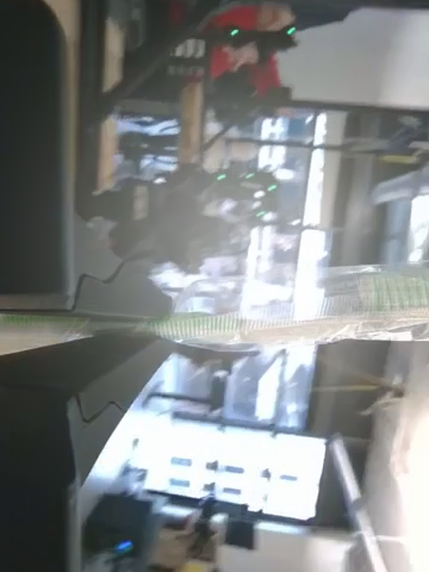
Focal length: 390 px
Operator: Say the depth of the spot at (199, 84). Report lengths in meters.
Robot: Estimated at 1.65 m.
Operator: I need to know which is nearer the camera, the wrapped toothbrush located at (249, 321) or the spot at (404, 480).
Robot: That would be the wrapped toothbrush located at (249, 321).
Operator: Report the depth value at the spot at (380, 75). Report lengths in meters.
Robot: Looks like 3.30 m.
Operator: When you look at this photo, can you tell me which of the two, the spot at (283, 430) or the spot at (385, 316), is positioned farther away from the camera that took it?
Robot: The spot at (283, 430) is farther.
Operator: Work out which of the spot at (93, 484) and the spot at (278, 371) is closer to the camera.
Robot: The spot at (93, 484), it seems.
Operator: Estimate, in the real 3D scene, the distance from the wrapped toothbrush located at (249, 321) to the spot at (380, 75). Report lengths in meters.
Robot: About 3.92 m.
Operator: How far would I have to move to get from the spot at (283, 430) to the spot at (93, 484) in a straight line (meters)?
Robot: Roughly 2.58 m in a straight line.
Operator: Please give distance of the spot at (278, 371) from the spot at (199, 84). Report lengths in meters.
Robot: About 3.80 m apart.
